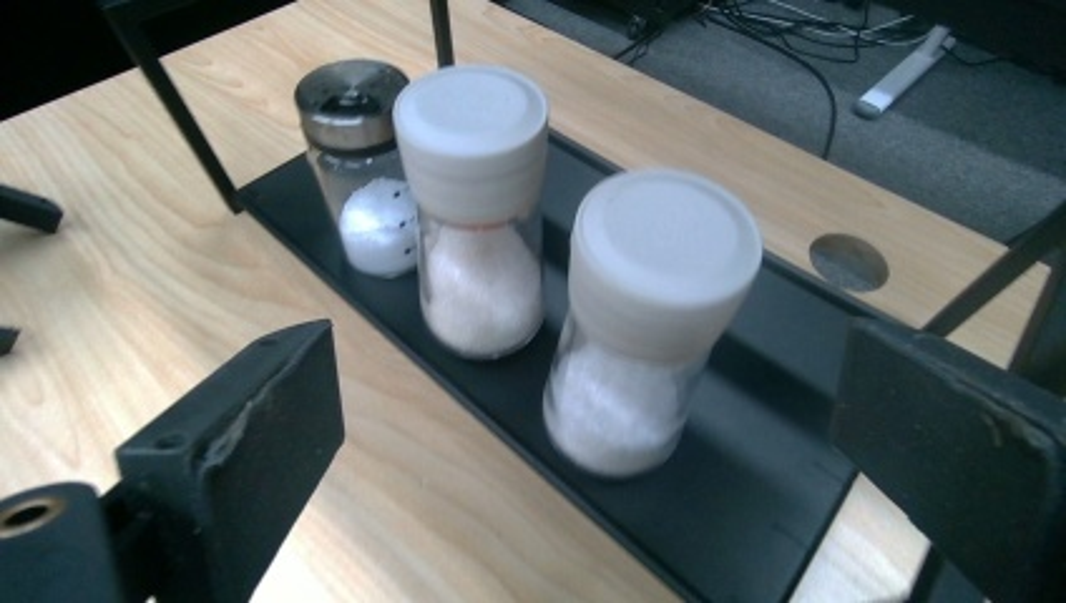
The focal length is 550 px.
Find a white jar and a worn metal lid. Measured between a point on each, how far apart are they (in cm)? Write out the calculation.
White jar: pixel (471, 109), depth ≈ 19.5 cm
Worn metal lid: pixel (350, 91), depth ≈ 25.1 cm
Gap in the image plane ≈ 6.8 cm
Depth gap = 25.1 - 19.5 = 5.6 cm
Distance = √(gap in the image plane² + depth gap²) = √(6.8² + 5.6²) = 8.8 cm
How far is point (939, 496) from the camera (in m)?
0.074
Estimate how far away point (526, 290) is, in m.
0.265
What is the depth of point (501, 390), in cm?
28.4
